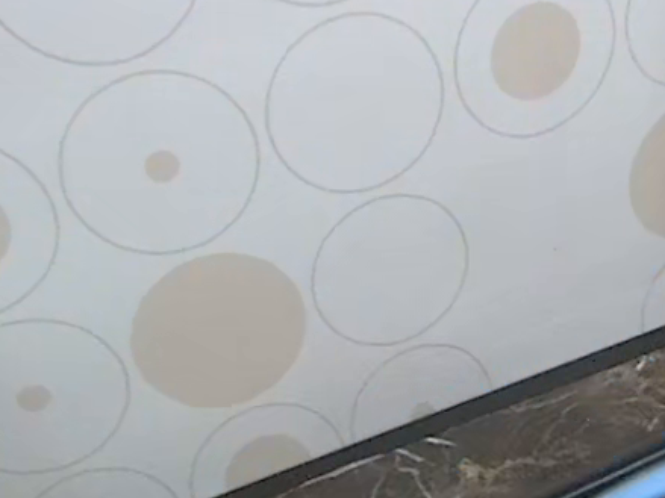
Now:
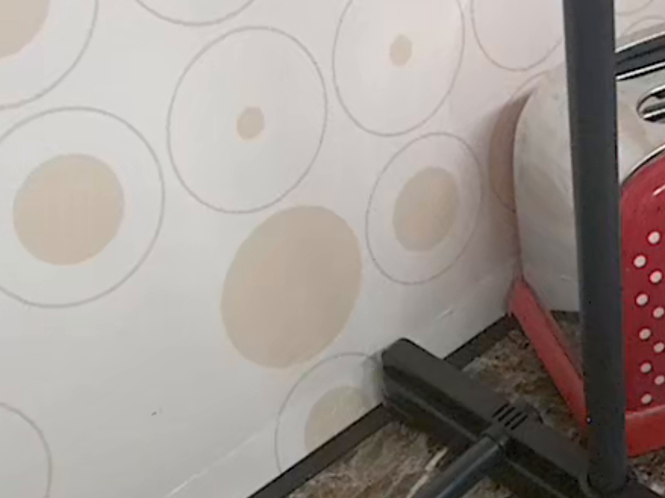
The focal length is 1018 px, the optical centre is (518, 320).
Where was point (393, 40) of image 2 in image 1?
out of view
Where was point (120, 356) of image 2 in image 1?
[541, 190]
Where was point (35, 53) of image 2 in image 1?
out of view
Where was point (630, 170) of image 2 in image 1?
out of view
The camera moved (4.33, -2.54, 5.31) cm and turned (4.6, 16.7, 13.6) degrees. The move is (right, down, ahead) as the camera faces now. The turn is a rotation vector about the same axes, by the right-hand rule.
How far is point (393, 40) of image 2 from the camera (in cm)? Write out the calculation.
Match in image 1: out of view, so can't triangulate
Depth by eye ~ 64.6 cm
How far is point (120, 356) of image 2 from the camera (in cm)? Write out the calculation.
Match in image 1: (541, 190)
Lens distortion: small, but non-square pixels can throw off triangulation
Depth by eye ~ 59.2 cm
